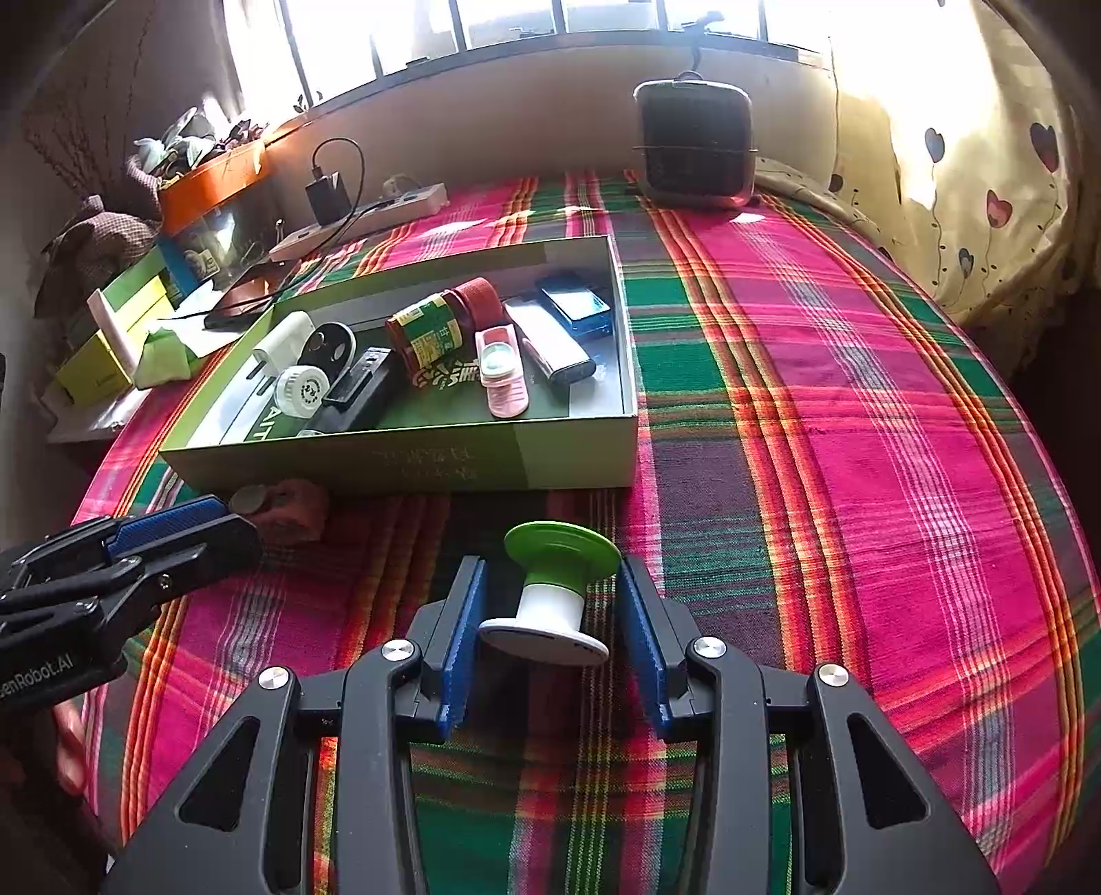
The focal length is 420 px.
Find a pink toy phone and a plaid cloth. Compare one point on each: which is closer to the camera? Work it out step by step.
Pink toy phone: pixel (499, 352), depth ≈ 17.2 cm
Plaid cloth: pixel (843, 489), depth ≈ 13.3 cm
Comparison: 13.3 < 17.2
Closer: plaid cloth
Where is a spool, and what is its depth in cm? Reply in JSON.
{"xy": [563, 557], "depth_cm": 11.0}
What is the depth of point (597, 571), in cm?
11.4
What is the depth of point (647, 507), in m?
0.144
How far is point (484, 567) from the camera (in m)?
0.114
